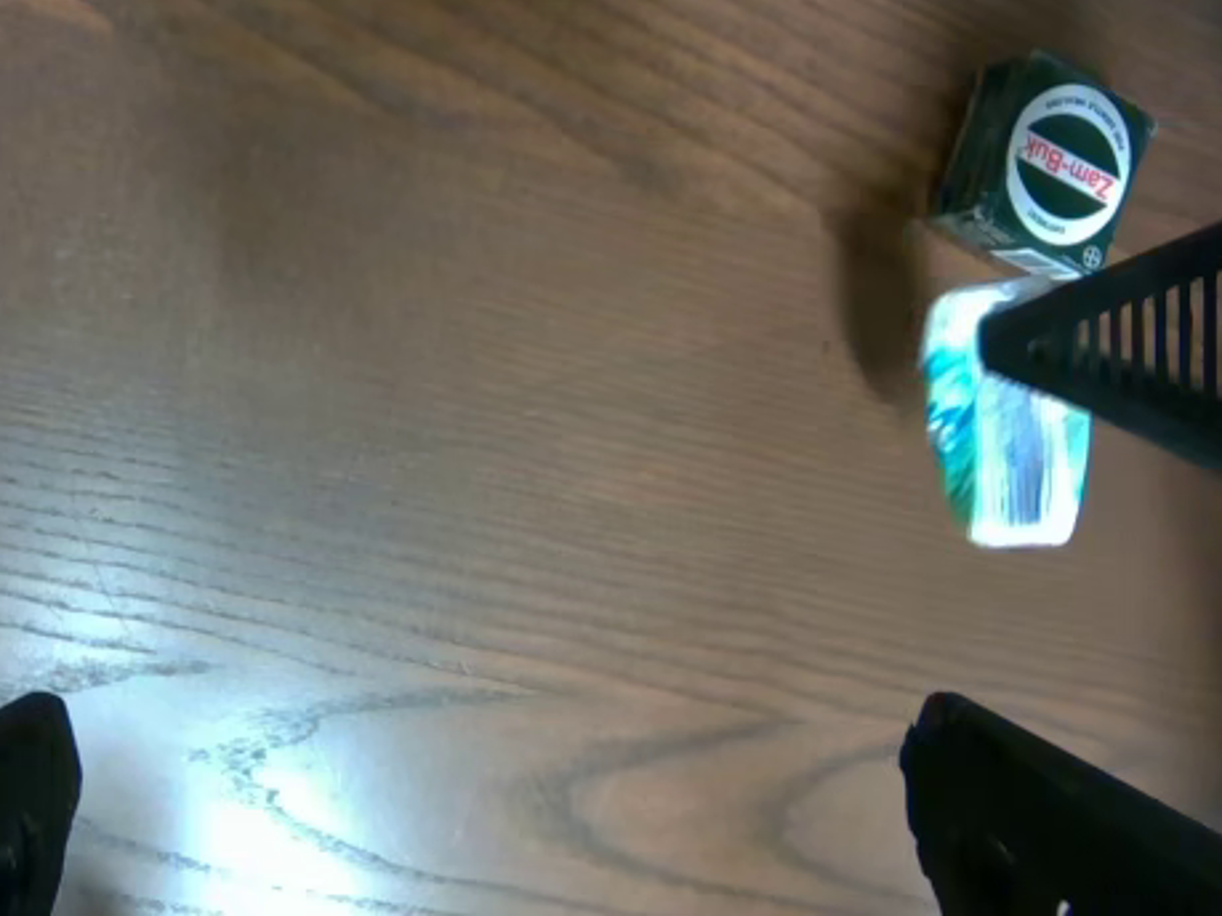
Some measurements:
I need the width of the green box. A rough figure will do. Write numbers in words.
Seven centimetres
